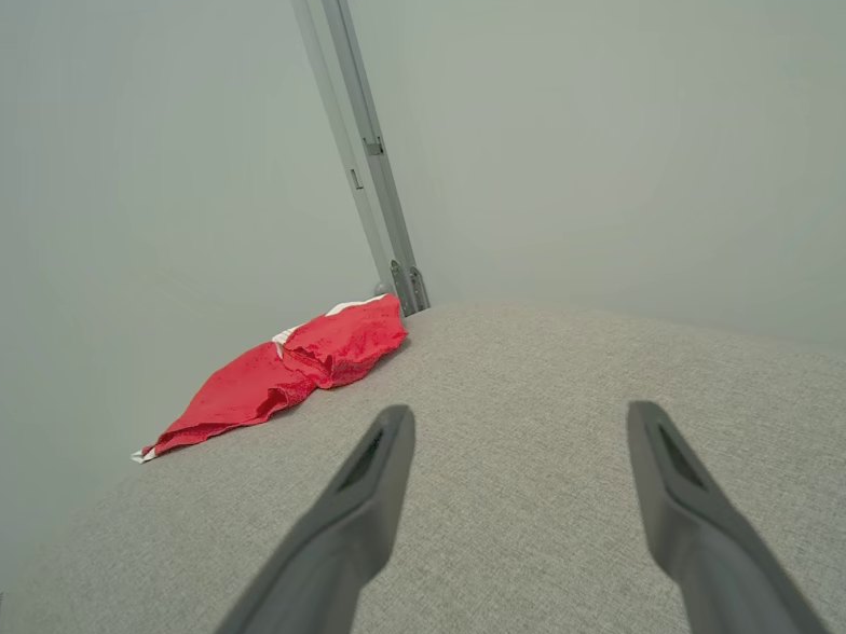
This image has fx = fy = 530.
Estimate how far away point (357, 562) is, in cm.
8.0
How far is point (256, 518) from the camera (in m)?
0.334
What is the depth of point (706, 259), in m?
0.720
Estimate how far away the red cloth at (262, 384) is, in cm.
46.2
